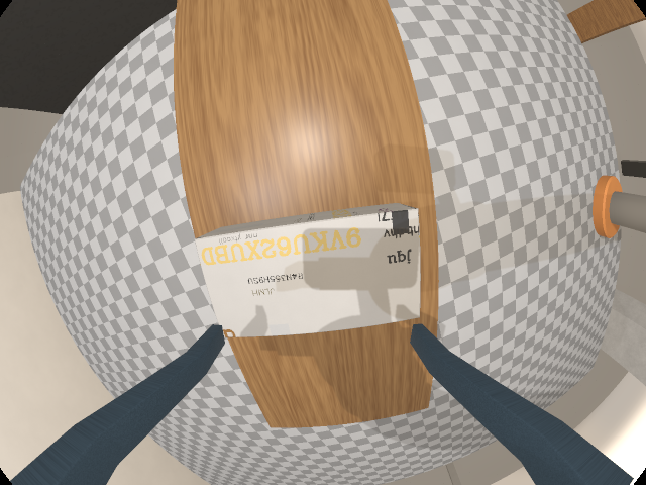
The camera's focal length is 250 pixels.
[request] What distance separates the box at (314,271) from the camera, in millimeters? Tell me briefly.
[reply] It's roughly 154mm from the lens.
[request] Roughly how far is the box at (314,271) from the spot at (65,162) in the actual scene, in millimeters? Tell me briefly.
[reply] It's about 358mm.
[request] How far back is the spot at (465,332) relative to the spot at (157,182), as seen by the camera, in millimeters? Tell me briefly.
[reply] Approximately 32mm.
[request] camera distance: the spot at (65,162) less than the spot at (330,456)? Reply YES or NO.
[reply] YES.
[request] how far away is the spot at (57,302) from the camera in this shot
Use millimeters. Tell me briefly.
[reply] It's roughly 231mm from the lens.
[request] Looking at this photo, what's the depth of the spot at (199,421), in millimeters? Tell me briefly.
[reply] Looks like 267mm.
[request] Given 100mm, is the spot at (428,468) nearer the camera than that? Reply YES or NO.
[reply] NO.
